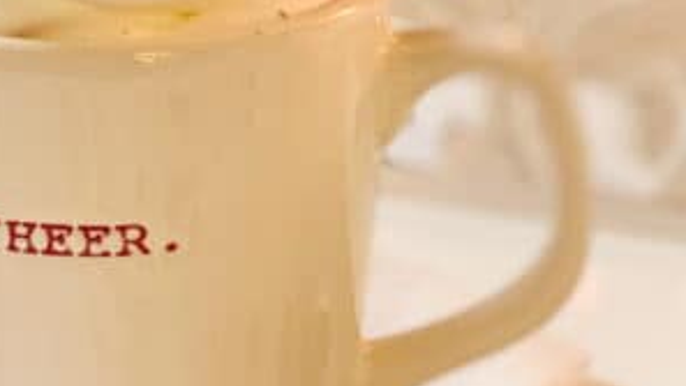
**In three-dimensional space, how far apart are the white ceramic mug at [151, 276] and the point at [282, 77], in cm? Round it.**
4cm

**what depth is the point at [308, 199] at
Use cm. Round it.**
45cm

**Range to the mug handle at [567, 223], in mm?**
490mm

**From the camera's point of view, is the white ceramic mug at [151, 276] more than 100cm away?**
nope

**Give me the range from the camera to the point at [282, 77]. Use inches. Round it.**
17in

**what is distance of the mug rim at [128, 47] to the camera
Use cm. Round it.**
43cm

